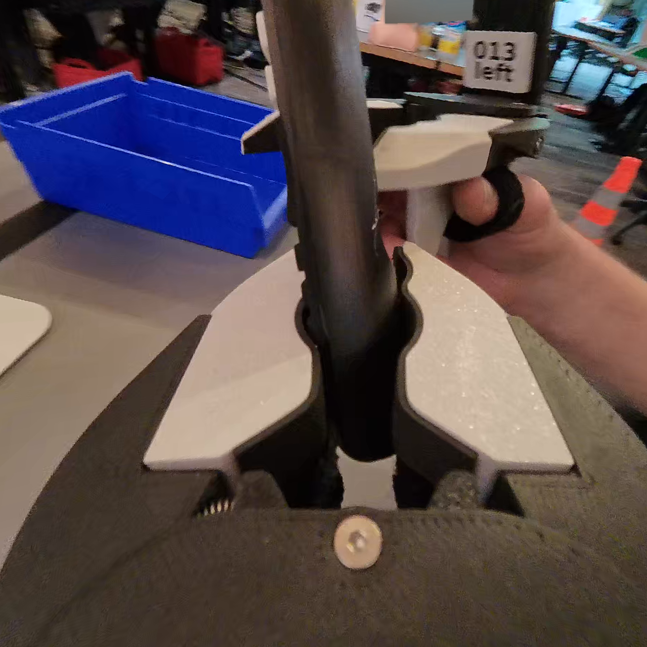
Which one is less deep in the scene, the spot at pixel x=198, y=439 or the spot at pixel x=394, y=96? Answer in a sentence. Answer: Comparing the spot at pixel x=198, y=439 with the spot at pixel x=394, y=96, the nearer to the camera is the spot at pixel x=198, y=439.
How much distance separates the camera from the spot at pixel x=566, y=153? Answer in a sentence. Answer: The depth at the spot at pixel x=566, y=153 is 320.4 cm.
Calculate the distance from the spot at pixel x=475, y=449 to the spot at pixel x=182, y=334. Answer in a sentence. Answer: The estimated distance from the spot at pixel x=182, y=334 to the spot at pixel x=475, y=449 is 6.5 cm.
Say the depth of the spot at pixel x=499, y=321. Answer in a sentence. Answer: From where the picture was taken, the spot at pixel x=499, y=321 is about 8.8 cm away.
